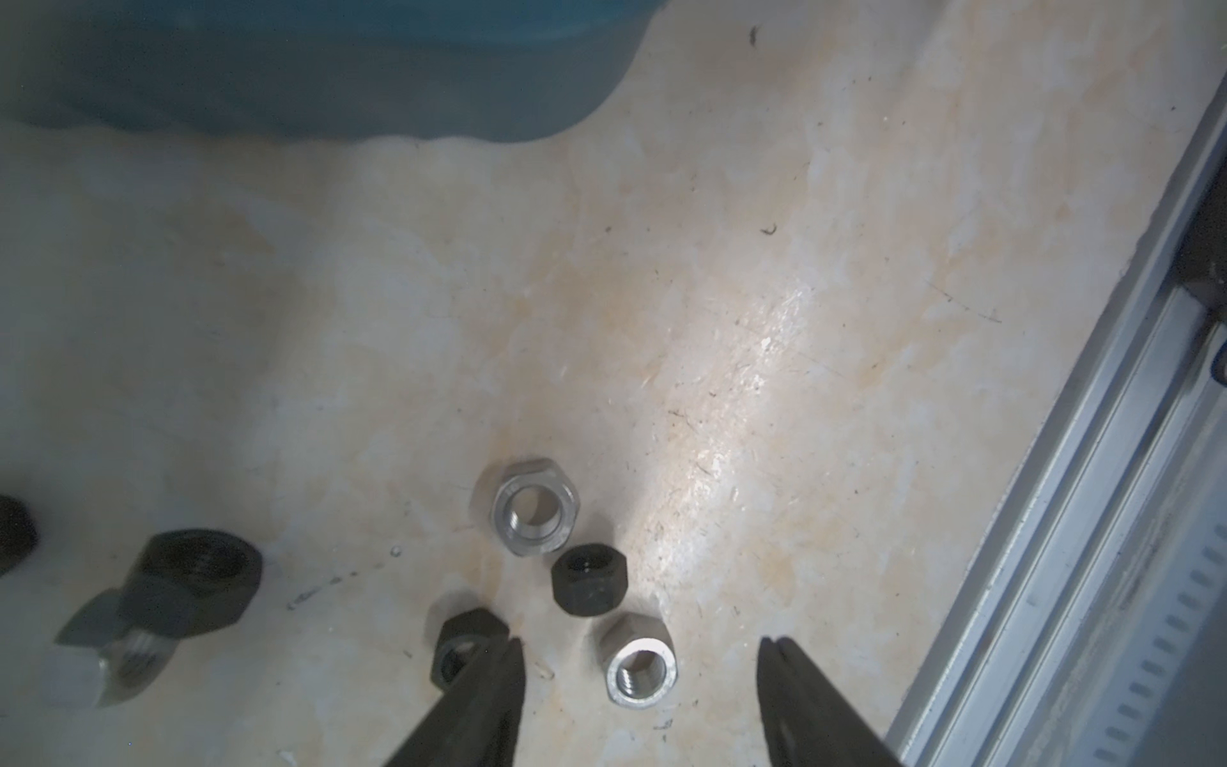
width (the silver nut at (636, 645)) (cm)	2.2
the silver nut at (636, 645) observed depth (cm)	13.2
